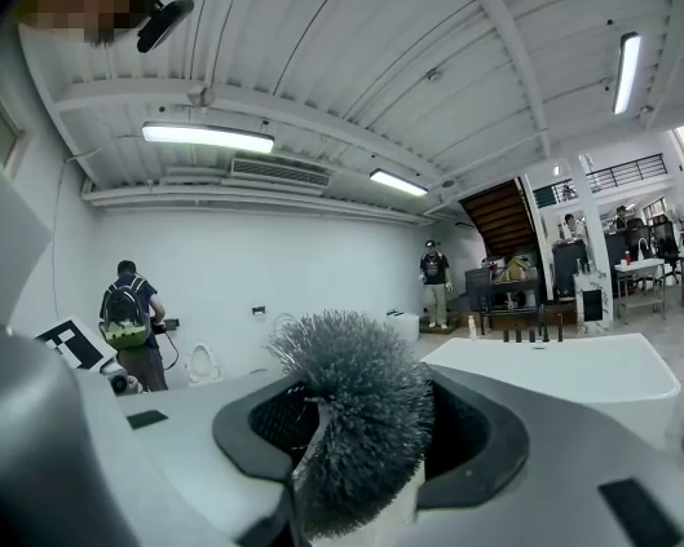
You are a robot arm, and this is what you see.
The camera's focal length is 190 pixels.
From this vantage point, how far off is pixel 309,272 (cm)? roughly 298.3cm
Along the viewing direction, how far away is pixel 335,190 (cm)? roughly 303.2cm
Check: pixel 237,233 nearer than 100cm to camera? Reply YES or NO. NO
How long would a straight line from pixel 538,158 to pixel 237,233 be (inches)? roughly 189.3in
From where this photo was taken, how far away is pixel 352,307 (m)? roughly 3.289m
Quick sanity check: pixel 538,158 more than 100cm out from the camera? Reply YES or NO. YES
